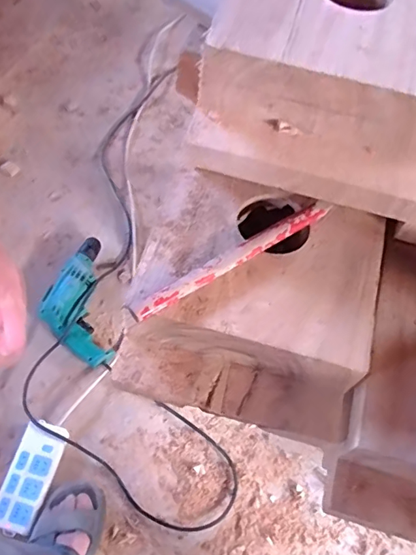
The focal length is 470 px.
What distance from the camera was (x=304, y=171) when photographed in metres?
0.261

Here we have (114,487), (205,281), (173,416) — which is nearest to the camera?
(205,281)

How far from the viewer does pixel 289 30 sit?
26.8 cm

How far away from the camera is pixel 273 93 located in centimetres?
26.5

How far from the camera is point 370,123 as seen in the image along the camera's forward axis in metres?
0.267

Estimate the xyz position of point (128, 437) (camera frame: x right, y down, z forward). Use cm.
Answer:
(-15.2, 30.7, 87.0)

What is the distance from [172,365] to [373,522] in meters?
0.144

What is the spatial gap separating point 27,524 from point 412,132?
0.798m

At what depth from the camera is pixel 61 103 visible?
1420 mm

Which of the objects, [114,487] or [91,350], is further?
[91,350]

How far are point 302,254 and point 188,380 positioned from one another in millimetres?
100

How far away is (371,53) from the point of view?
0.264m

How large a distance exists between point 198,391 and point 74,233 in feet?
3.023

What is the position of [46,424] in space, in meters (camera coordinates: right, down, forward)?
(-0.301, 0.273, 0.841)

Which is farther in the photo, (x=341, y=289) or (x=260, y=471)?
(x=260, y=471)

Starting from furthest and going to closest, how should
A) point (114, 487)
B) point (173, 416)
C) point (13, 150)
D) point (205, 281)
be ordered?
point (13, 150)
point (173, 416)
point (114, 487)
point (205, 281)

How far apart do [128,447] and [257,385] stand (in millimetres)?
665

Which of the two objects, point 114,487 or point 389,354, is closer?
point 389,354

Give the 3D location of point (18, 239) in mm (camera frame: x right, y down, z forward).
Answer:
(-441, -85, 1104)

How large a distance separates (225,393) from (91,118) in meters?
1.232

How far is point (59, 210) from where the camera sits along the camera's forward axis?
1.163 metres

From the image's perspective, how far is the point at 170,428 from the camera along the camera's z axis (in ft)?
2.919

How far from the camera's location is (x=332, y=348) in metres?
0.254
